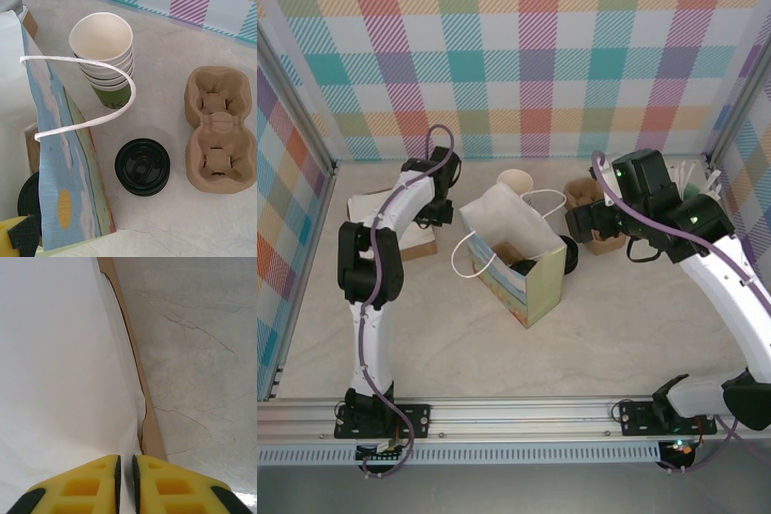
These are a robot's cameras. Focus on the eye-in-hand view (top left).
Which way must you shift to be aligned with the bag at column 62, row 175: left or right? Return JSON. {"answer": "left"}
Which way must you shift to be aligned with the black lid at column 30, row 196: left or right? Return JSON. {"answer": "left"}
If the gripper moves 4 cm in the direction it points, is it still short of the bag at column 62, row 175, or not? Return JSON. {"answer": true}
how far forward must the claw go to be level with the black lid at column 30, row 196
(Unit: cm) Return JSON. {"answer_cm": 16.2}
